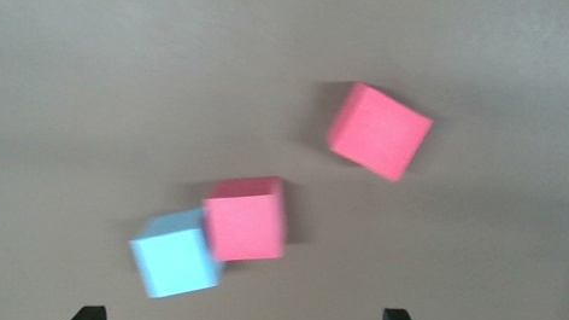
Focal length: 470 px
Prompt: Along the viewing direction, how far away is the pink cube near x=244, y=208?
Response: 41.4 centimeters

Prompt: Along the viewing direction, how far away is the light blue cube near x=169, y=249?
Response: 42.7 centimeters

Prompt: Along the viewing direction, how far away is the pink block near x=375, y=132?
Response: 39.1 centimeters

